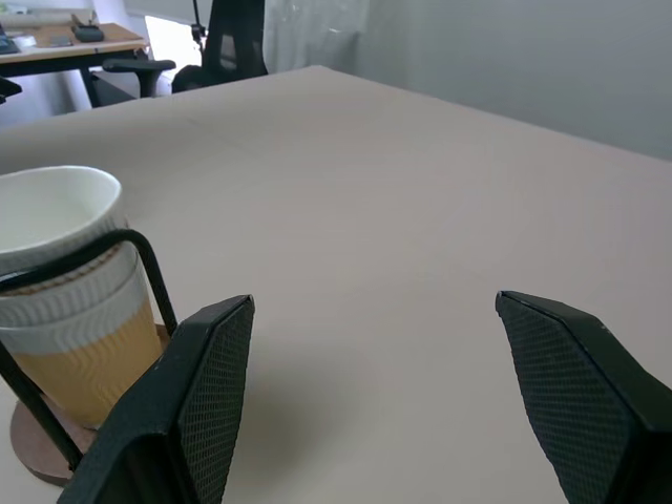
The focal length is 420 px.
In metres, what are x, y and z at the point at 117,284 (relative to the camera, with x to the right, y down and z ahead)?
(-0.092, 0.014, 0.177)

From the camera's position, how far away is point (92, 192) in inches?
7.48

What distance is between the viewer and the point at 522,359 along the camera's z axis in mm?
93

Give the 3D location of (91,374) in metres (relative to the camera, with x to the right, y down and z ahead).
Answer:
(-0.110, 0.057, 0.189)

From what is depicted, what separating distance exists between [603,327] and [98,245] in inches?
6.51

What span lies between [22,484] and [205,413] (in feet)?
0.684

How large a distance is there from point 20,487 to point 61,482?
0.024 meters

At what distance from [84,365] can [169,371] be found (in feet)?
0.482

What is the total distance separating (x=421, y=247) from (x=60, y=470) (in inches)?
11.33

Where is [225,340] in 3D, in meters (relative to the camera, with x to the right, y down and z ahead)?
(-0.021, 0.018, 0.081)

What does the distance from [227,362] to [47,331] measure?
0.415ft

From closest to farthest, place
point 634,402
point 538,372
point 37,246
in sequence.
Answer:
1. point 634,402
2. point 538,372
3. point 37,246

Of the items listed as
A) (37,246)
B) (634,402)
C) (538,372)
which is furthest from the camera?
(37,246)

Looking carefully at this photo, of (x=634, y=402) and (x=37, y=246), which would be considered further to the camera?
(x=37, y=246)

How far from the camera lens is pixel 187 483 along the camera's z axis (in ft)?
0.202

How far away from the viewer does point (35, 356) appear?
172 millimetres

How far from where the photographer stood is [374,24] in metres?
1.001

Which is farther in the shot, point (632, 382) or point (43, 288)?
point (43, 288)

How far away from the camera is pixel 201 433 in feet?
0.217

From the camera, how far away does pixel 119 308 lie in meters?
0.183

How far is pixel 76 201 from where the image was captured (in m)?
0.193

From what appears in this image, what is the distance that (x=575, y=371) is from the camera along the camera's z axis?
72 mm

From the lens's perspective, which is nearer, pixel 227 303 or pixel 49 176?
pixel 227 303
